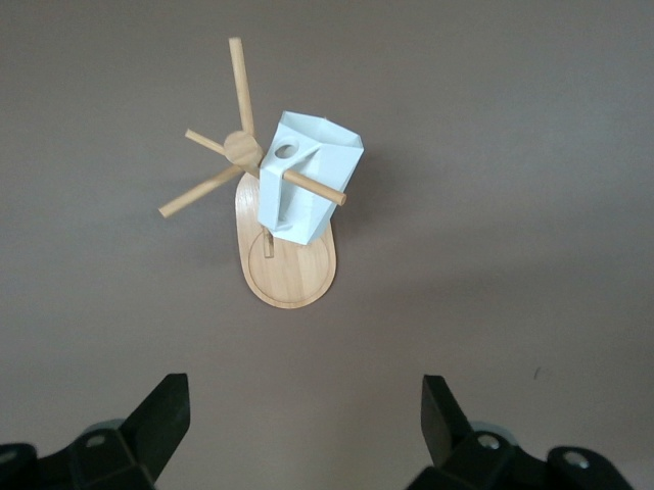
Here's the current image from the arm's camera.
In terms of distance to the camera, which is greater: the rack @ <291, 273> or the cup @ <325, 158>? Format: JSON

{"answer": "rack"}

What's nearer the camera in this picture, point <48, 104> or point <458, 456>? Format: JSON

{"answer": "point <458, 456>"}

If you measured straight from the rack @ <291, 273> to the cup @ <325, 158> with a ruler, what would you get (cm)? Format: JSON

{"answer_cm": 28.9}

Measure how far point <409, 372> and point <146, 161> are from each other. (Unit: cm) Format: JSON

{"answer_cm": 50.2}

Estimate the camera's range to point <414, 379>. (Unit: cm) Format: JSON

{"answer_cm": 61.3}

